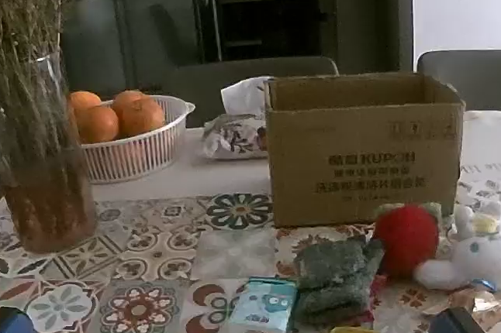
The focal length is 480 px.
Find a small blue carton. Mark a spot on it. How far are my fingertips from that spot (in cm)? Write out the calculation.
Where the fingertips would meet: pixel (229, 299), depth ≈ 13.1 cm
Small blue carton: pixel (260, 312), depth ≈ 41.3 cm
Forward = object depth - fingertip depth = 41.3 - 13.1 = 28.2 cm
Right of the fingertips ≈ 2.7 cm
Down from the fingertips ≈ 8.7 cm
Total distance = sqrt(forward^2 + right^2 + down^2) = sqrt(28.2^2 + 2.7^2 + 8.7^2) = 29.6 cm
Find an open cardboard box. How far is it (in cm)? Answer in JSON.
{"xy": [361, 149], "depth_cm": 52.6}
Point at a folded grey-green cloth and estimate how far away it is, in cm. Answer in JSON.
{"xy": [334, 279], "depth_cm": 41.3}
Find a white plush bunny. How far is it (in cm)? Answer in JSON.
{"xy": [478, 258], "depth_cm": 41.2}
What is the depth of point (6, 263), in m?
0.568
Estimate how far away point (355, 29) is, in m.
1.847
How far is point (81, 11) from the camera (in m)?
1.782
